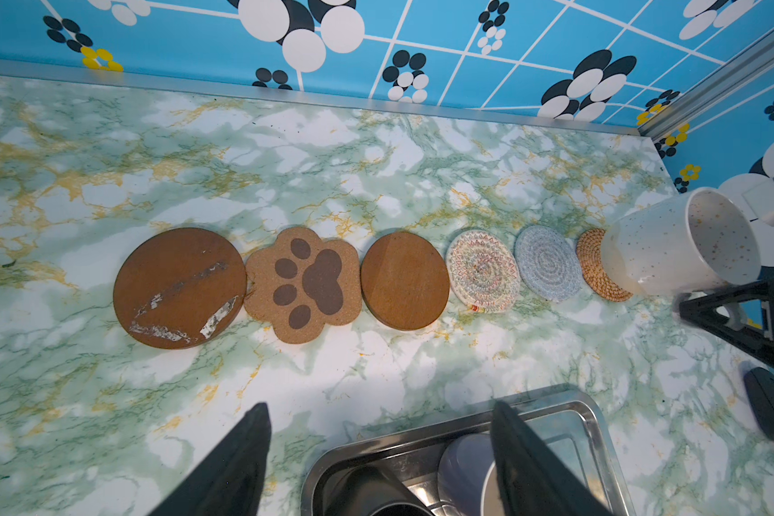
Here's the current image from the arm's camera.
> To move the speckled cream cup away from the middle of the image, do I slide it left or right?
Right.
> After turning this image 90 degrees to the right, is the grey-blue coaster located at (550, 268) in the top or bottom half?
Bottom.
> If the speckled cream cup drifted to the right in the image, would it gain clearance from the brown disc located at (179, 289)?
Yes.
> To centre the grey-blue coaster located at (550, 268) in the shot, which way should the camera pan, right or left?
Right.
